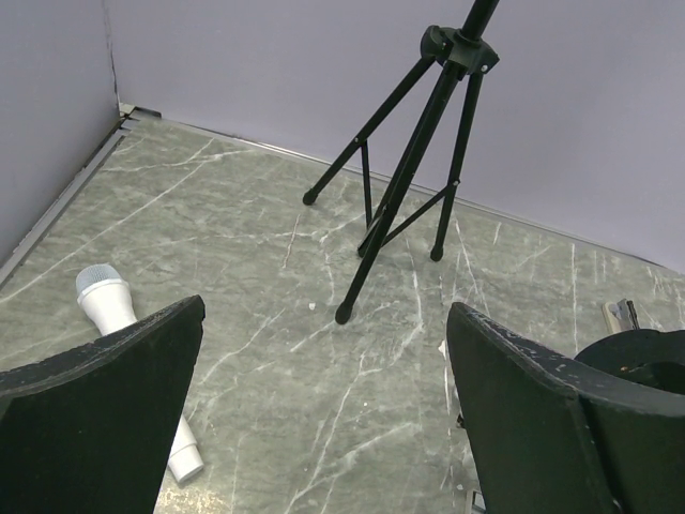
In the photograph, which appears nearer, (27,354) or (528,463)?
(528,463)

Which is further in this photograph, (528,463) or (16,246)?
(16,246)

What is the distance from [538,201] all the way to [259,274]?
1.691ft

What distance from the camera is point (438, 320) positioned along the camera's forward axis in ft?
1.857

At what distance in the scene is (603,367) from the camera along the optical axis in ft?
0.809

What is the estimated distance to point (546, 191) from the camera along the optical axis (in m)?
0.724

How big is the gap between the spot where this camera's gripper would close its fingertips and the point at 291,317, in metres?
0.367

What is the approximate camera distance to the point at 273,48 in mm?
598

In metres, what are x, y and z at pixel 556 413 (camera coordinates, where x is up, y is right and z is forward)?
(-0.027, 0.038, 0.073)

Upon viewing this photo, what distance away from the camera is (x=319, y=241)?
598 mm

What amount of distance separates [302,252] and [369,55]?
29.5 centimetres

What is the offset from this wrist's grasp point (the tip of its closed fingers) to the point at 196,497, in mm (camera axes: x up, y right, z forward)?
(-193, -122, 219)

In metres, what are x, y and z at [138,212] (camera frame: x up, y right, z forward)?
(0.062, -0.265, 0.545)

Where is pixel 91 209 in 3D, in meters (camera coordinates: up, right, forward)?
(0.064, -0.317, 0.528)

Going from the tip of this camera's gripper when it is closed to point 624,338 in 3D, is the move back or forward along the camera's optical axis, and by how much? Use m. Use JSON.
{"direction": "forward", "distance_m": 0.113}

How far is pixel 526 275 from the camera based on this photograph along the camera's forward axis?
67.3 centimetres

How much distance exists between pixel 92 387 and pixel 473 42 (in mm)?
392

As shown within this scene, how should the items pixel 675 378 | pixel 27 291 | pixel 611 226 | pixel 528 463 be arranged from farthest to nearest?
pixel 611 226 > pixel 27 291 > pixel 675 378 > pixel 528 463

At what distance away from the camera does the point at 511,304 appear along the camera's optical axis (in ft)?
2.042

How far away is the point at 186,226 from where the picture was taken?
551mm

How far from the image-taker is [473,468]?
45.1 centimetres

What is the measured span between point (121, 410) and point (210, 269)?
1.447 feet

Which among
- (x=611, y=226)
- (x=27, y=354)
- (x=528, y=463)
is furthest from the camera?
(x=611, y=226)

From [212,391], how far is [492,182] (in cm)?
56.2

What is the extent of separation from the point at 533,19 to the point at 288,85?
347mm

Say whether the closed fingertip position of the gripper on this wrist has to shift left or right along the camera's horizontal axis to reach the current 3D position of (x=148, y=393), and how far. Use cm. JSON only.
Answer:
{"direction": "left", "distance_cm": 4.4}

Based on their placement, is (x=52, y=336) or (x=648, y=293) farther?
(x=648, y=293)
